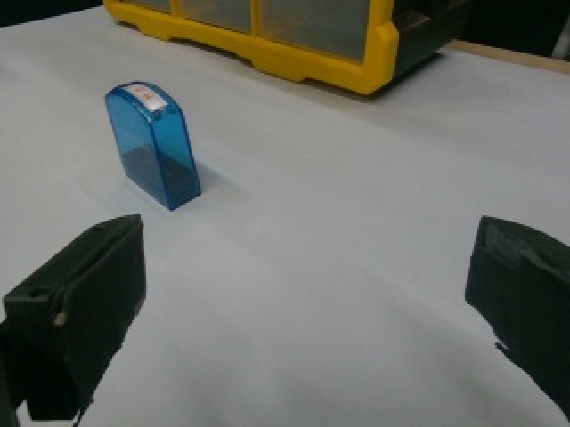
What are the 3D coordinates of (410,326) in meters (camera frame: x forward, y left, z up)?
(0.155, -0.049, -0.045)

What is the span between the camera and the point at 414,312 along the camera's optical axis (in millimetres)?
160

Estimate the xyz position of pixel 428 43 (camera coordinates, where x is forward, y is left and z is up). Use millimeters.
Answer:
(319, -116, 138)

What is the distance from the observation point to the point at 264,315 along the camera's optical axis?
0.524 feet

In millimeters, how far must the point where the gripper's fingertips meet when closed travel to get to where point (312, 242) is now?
79

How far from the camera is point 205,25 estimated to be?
15.25 inches

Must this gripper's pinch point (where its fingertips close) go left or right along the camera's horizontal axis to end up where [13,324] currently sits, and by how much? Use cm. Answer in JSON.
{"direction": "left", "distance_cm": 4.9}

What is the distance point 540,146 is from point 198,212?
0.216 metres

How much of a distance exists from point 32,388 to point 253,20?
345mm

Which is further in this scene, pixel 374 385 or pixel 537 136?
pixel 537 136

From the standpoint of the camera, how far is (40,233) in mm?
197

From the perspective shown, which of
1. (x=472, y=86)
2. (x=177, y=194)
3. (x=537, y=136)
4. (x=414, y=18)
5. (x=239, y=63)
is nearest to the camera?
(x=177, y=194)

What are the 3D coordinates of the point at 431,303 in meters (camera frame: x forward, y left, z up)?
(0.163, -0.061, -0.037)

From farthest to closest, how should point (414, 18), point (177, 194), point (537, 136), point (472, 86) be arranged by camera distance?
point (472, 86) → point (414, 18) → point (537, 136) → point (177, 194)

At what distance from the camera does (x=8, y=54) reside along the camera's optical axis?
0.406 metres

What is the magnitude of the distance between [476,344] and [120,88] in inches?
7.79

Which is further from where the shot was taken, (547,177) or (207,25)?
(207,25)

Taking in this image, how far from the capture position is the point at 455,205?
0.688 feet

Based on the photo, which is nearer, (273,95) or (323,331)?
(323,331)

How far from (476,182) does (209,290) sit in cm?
16.1

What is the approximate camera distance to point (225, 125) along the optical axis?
28.0cm

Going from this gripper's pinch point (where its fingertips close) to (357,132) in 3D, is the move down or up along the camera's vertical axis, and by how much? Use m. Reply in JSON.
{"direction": "up", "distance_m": 0.062}

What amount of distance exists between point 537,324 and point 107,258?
0.081m

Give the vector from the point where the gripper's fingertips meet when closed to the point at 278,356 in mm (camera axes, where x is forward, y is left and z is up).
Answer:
(33, 6, -48)

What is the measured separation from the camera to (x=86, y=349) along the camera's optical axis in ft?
0.230

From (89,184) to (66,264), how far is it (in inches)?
7.00

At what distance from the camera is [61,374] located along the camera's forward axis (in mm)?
65
